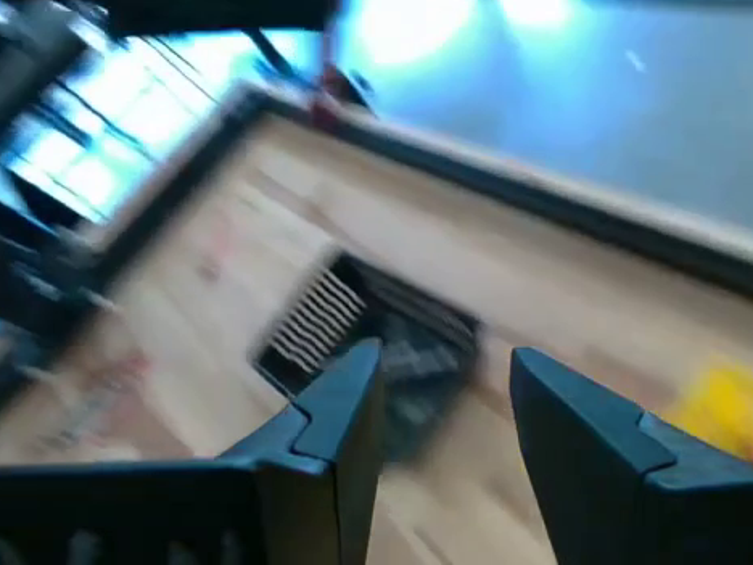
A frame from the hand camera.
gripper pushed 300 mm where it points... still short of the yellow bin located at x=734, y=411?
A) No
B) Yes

A)

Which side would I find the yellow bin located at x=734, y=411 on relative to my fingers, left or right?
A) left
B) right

B)

